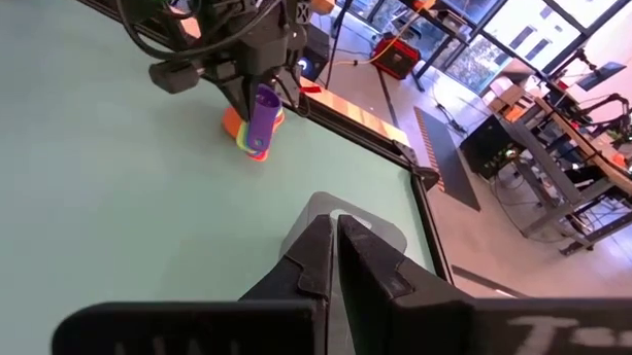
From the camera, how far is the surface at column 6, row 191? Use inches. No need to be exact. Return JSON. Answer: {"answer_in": 11}
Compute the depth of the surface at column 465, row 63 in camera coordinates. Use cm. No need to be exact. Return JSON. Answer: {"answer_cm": 416}
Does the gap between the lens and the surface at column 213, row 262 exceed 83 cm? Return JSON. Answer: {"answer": false}
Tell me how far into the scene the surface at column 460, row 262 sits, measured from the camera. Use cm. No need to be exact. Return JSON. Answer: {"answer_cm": 208}
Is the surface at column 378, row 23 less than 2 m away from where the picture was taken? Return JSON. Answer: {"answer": false}
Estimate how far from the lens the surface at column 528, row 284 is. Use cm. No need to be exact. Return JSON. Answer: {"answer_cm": 234}
